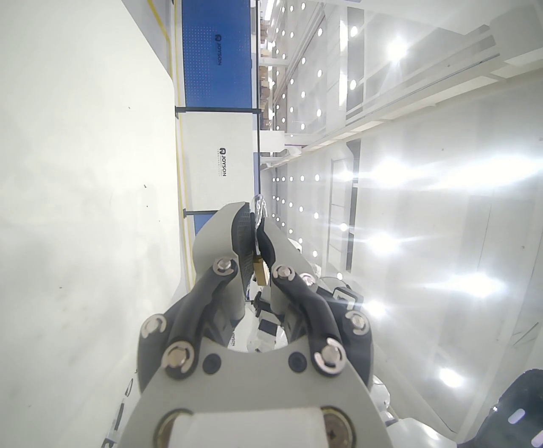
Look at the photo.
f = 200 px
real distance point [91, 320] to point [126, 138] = 0.3 metres.
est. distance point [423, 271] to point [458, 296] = 0.6 metres.
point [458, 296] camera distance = 2.6 metres.
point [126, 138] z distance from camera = 0.3 metres.
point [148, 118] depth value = 0.4 metres.
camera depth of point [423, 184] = 3.0 metres.
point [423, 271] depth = 3.1 metres.
